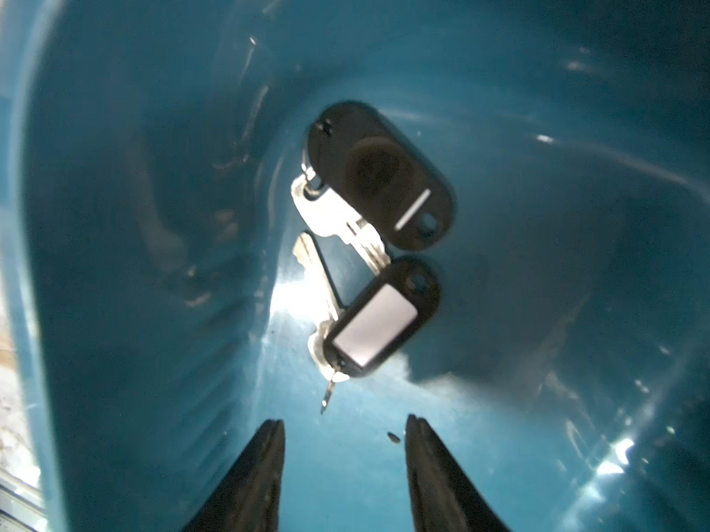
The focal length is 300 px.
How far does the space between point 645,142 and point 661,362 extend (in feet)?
0.196

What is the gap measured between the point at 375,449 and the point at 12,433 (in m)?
0.225

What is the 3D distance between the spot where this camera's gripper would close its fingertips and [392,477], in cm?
4.8

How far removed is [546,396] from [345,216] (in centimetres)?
8.6

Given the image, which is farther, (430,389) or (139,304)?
(430,389)

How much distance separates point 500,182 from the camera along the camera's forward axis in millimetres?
83

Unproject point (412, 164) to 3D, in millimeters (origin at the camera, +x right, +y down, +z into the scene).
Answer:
(16, -26, 83)

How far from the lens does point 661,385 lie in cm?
9.2

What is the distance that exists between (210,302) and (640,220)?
0.386 ft

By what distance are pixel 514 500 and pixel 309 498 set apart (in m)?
0.086

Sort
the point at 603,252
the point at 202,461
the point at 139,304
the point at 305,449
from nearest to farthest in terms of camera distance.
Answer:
the point at 139,304, the point at 603,252, the point at 202,461, the point at 305,449

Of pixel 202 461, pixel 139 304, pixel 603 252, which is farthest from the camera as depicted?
pixel 202 461

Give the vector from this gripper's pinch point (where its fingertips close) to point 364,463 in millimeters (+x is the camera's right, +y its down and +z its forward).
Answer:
(6, 27, 31)

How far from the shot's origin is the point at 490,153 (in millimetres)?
82

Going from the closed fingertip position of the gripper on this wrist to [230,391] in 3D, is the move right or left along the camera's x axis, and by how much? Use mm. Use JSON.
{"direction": "left", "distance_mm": 45}

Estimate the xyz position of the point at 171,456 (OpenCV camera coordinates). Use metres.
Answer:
(-0.055, 0.054, 0.089)

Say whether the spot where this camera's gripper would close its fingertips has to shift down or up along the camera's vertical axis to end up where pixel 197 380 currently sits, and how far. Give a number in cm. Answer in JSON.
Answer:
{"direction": "up", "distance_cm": 1.8}

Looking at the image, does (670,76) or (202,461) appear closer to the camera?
(670,76)

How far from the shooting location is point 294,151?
0.088 meters

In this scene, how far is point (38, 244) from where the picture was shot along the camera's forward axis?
4.1cm

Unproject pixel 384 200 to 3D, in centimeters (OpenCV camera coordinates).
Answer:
(0.8, -1.8, 8.7)

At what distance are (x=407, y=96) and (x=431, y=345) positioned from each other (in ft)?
0.238

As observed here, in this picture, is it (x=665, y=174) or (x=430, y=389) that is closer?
(x=665, y=174)

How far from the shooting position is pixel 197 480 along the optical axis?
0.354 ft

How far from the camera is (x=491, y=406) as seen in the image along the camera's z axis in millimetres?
106

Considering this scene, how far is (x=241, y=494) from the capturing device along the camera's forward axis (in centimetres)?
6.5

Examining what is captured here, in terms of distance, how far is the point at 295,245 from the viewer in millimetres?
100
